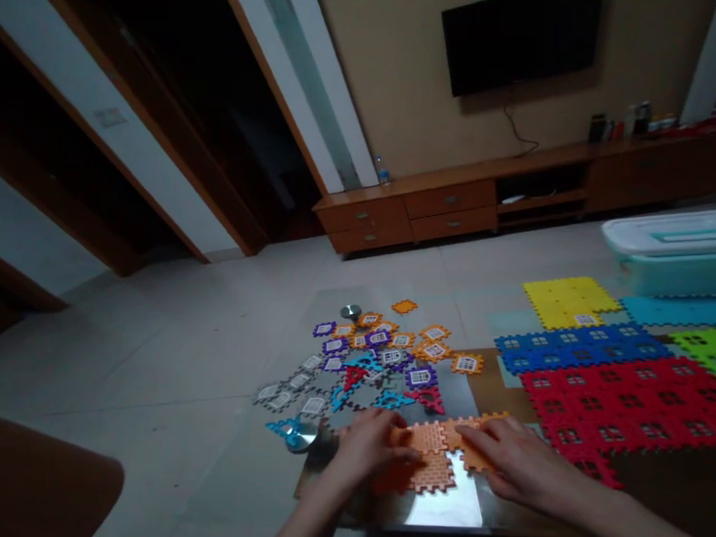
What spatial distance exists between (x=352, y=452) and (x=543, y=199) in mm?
1917

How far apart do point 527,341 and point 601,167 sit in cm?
156.9

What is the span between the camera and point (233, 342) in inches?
63.64

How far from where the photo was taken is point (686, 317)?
0.454 metres

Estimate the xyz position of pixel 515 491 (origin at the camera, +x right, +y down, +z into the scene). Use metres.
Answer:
(0.153, 0.289, 0.261)

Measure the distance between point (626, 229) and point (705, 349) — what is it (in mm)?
327

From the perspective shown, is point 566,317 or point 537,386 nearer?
point 537,386

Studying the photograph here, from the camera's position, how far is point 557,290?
2.022 feet

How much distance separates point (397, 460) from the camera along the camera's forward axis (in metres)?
0.323

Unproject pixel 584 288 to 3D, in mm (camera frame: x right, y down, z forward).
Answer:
(479, 54, 596)

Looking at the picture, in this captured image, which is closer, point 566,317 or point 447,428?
point 447,428

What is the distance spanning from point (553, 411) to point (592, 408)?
0.164 ft

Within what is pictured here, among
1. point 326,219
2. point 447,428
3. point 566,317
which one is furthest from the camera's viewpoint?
point 326,219

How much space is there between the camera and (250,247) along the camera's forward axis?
2.820 meters

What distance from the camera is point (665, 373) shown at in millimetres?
373

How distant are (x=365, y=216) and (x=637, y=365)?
5.348 feet

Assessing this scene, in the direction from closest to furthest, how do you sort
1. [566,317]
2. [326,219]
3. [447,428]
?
[447,428] → [566,317] → [326,219]

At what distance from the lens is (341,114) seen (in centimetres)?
184.5

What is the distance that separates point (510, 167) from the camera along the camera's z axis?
200.6 centimetres

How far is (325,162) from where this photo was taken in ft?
6.661

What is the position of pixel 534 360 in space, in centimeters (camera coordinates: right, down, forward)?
(29.0, 20.0, 46.0)

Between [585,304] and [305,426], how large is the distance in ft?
1.924

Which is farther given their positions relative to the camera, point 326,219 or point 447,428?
point 326,219
